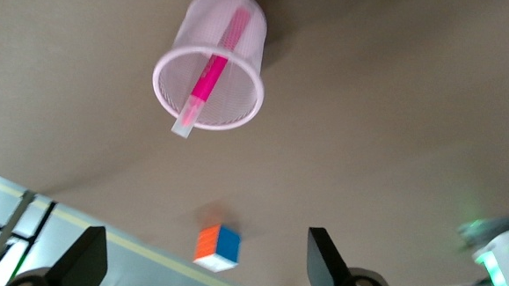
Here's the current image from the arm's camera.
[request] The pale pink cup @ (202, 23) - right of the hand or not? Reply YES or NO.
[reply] NO
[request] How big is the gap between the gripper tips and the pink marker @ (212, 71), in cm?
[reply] 16.1
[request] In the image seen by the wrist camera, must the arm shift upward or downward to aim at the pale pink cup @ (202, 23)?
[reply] up
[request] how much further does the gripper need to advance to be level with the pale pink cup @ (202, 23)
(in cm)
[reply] 12.0
